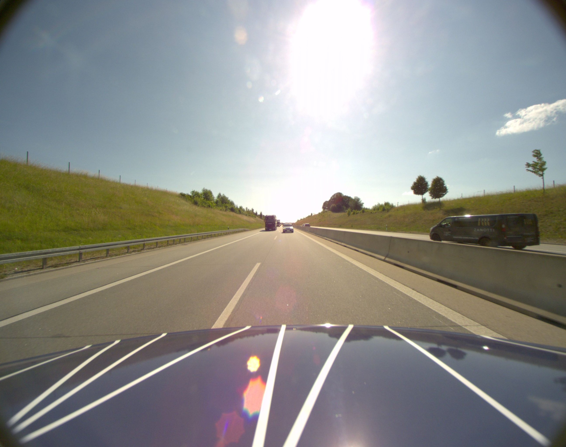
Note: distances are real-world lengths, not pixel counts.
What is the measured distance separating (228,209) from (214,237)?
47157 millimetres

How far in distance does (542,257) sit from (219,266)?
13.9 metres

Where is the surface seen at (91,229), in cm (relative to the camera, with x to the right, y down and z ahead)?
(-1264, 23, 1305)

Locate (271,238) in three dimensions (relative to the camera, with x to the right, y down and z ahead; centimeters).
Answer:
(-143, 144, 2197)

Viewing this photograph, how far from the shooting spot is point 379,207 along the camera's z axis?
2565 inches

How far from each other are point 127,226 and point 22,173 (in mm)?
8804

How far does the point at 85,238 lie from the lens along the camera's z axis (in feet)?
38.9

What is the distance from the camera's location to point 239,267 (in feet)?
25.6

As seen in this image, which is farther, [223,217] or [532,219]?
[223,217]

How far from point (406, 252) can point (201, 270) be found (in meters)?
7.29

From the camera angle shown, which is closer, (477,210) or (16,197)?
(16,197)

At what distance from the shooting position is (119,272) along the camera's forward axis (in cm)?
751

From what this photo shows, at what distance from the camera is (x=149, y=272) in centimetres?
740

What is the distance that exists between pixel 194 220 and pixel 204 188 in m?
34.5

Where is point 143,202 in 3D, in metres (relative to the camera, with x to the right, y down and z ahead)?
(-18.62, -3.09, 26.38)

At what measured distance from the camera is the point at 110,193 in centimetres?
2124

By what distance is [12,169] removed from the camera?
15548mm

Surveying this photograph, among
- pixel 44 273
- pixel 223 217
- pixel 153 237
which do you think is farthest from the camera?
pixel 223 217

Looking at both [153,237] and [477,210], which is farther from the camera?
[477,210]

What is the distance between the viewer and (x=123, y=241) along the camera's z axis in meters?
13.7

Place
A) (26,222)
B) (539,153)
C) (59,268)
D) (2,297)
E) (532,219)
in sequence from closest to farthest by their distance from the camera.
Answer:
1. (2,297)
2. (59,268)
3. (532,219)
4. (26,222)
5. (539,153)

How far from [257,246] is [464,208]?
3015 cm

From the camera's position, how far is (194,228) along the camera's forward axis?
26.7 metres
